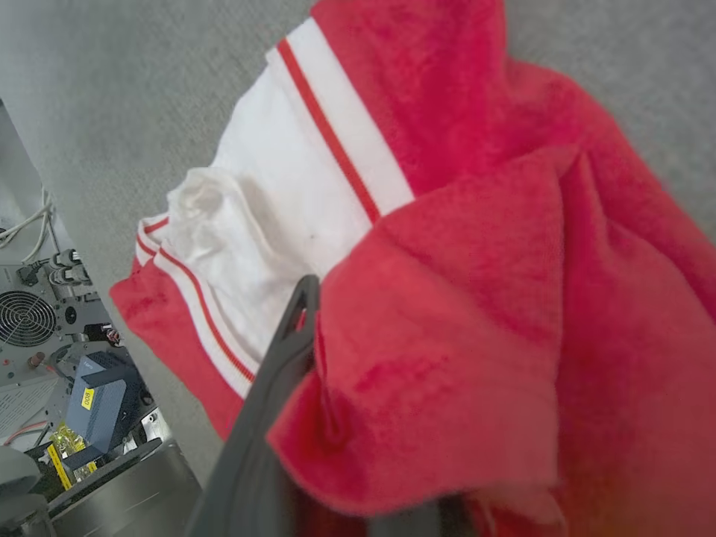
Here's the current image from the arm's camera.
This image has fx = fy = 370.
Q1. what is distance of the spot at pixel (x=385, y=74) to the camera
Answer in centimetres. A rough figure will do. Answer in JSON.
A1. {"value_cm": 10}

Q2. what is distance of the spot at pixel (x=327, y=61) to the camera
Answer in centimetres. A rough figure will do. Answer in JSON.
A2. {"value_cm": 10}

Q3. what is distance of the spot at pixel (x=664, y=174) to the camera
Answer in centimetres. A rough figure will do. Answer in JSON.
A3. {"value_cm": 10}

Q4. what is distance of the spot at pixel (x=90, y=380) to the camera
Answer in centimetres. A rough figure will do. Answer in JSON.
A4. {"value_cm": 42}

